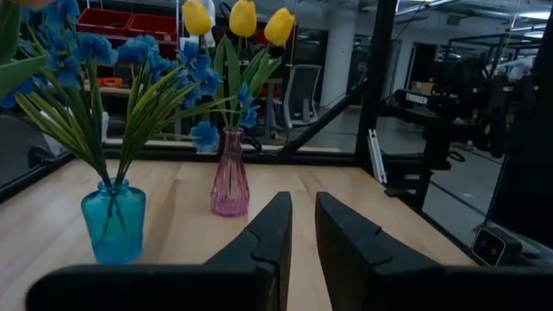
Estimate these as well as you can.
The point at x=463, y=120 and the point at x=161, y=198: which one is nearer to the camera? point at x=161, y=198
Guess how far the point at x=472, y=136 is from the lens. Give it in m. 0.721
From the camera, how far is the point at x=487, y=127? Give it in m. 0.665
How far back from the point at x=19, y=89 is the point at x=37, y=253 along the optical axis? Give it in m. 0.136
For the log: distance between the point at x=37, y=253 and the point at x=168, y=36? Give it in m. 3.509
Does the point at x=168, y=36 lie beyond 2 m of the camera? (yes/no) Yes.
